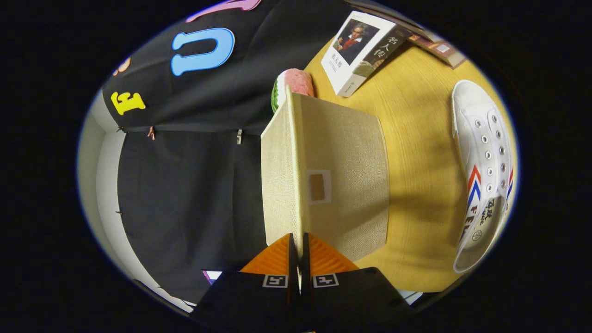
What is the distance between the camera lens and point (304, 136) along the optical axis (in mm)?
156

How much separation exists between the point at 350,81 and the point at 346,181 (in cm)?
23.5

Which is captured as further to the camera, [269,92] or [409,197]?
[269,92]

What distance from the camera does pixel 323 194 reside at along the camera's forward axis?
0.530 feet

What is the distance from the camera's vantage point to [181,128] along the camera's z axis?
812 mm

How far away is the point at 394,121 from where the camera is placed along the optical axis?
0.213m

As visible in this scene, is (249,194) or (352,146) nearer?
(352,146)

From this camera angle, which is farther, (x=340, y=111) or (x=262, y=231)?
(x=262, y=231)

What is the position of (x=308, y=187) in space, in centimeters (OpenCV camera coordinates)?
(0.8, 1.7, 15.1)

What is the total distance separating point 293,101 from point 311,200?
0.125 metres

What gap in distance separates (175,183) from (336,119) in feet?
3.495

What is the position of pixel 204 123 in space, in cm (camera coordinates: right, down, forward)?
(-66.3, -39.3, 85.4)

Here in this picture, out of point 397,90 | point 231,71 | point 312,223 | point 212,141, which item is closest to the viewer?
point 312,223

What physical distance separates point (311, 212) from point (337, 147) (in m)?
0.093

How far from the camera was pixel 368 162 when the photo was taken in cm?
20.4

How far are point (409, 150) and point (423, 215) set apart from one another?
12.2 centimetres

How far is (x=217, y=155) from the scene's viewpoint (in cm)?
91.4

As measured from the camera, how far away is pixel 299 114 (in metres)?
0.156

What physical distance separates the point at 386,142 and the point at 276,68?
2.097 ft

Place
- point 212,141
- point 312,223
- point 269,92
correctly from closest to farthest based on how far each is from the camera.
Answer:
point 312,223 → point 269,92 → point 212,141

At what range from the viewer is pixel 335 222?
166 mm

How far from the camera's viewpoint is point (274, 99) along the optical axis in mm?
408

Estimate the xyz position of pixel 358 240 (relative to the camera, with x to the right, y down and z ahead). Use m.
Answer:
(0.083, 0.110, 0.184)
